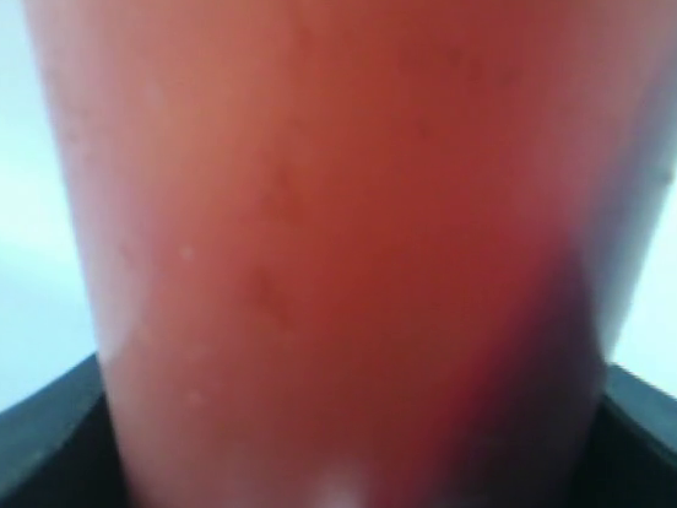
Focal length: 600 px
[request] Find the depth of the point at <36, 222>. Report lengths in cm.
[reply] About 31.3 centimeters
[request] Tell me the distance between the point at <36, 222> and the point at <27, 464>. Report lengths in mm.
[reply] About 273 millimeters
